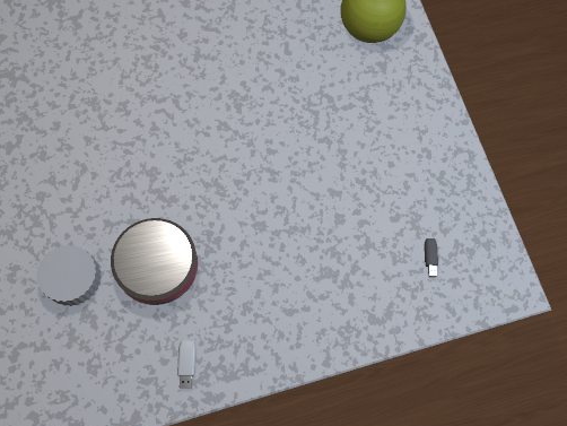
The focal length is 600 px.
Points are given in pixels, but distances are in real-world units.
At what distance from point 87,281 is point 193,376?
0.141m

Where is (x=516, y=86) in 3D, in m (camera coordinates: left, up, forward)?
(-0.656, 0.356, 1.692)

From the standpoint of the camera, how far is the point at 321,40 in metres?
0.741

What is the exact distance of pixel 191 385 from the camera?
59.5cm

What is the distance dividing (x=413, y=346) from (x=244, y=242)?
0.684 feet

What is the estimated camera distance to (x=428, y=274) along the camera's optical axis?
2.126ft

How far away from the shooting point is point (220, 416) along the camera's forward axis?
4.455 ft

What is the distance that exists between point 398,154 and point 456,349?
888 millimetres

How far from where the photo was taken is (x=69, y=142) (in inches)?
26.54

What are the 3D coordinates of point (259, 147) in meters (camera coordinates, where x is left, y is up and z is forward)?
(0.028, 0.075, 0.688)

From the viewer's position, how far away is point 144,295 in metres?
0.591

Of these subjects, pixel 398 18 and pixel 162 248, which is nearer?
pixel 162 248

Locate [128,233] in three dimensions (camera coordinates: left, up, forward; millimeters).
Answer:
(156, -20, 610)

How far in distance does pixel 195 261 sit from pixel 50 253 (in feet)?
0.479

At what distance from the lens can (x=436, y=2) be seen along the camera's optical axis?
1765mm

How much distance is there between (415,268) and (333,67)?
26.1cm

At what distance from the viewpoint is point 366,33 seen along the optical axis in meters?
0.701

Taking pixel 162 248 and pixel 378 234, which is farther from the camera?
pixel 378 234

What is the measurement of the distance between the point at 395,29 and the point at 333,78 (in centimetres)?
9.1

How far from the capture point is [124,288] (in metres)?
0.594
